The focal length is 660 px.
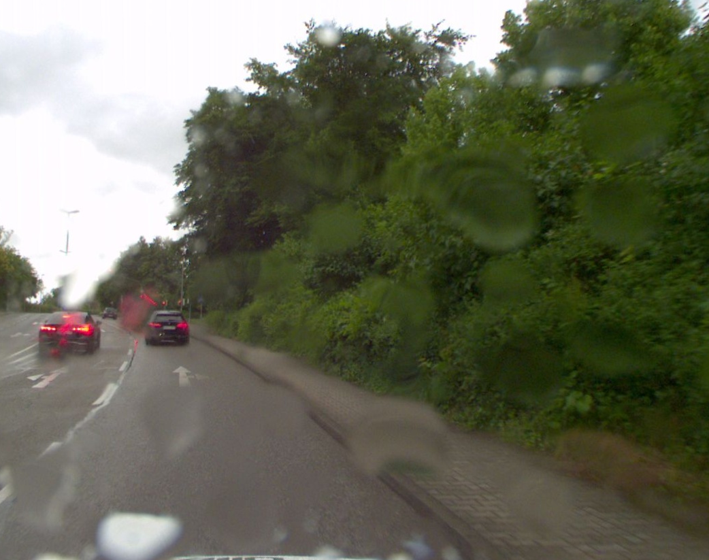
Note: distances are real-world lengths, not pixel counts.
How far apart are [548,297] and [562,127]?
3604mm

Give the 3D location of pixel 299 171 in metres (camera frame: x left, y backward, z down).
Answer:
(2.91, -32.22, -5.13)

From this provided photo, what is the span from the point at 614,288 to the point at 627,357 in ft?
2.28

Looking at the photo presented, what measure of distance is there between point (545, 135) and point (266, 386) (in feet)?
20.9

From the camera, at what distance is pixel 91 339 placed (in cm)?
2011

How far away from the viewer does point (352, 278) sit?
16.1 meters

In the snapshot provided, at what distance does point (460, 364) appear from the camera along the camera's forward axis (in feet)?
29.6

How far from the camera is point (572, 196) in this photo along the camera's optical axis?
9260 millimetres

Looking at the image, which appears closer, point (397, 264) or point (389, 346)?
point (389, 346)

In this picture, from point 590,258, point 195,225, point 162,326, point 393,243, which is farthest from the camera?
point 195,225

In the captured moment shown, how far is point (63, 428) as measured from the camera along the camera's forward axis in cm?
782

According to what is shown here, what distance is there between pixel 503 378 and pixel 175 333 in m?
21.2

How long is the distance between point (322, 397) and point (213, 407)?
1.78 metres

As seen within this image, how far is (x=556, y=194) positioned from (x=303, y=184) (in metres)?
23.6

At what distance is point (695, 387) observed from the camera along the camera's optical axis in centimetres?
543

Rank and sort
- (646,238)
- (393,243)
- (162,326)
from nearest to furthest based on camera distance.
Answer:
1. (646,238)
2. (393,243)
3. (162,326)

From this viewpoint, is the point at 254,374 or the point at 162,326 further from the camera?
the point at 162,326

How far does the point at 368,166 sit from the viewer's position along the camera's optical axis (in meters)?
33.0

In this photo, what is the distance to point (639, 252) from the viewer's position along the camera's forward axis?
23.3ft

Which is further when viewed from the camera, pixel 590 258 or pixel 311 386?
pixel 311 386

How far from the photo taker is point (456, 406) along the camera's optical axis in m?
9.03

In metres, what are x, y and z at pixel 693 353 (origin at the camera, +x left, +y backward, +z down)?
(-2.41, -5.50, 0.55)

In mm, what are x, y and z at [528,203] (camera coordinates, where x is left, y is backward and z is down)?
(-2151, -9389, -987)
